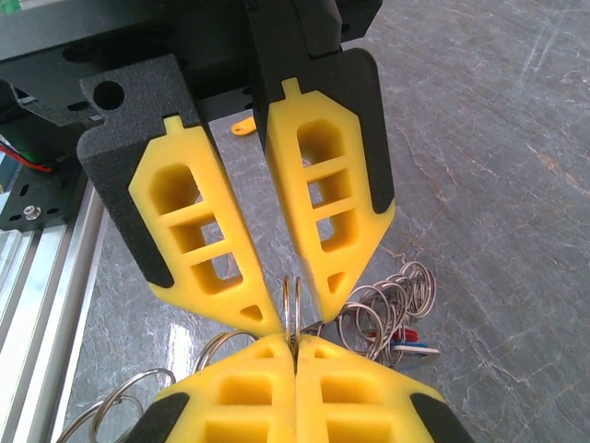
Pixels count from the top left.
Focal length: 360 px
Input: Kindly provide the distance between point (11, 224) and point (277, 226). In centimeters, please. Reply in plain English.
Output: Measured in 3D, the distance from point (11, 224) to point (277, 226) is 24.5 centimeters.
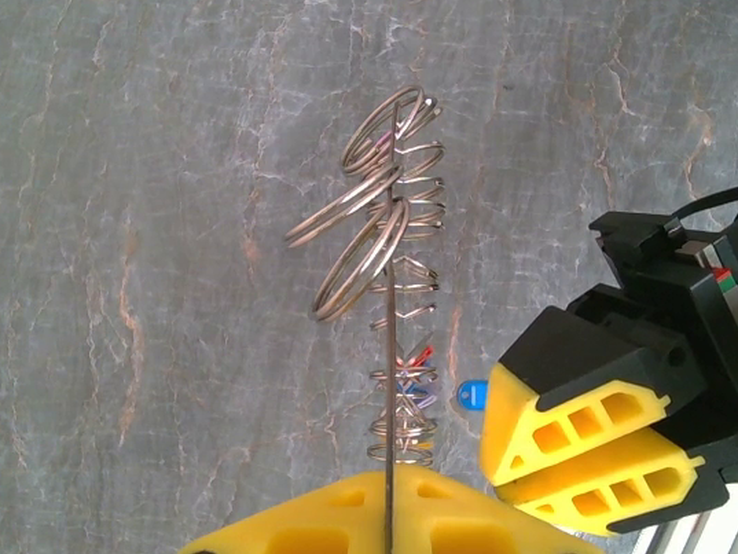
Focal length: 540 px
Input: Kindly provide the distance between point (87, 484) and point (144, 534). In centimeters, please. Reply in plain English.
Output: Measured in 3D, the distance from point (87, 484) to point (144, 534) is 6.1 centimeters.
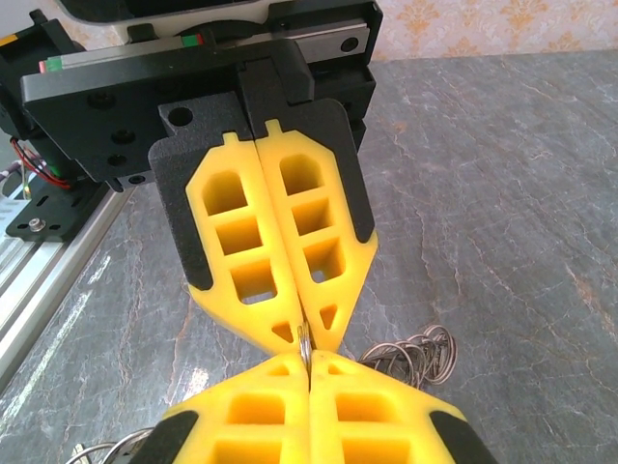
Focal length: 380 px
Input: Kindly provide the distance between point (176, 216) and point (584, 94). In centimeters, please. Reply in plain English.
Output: Measured in 3D, the distance from point (176, 216) to point (584, 94) is 49.9 centimeters.
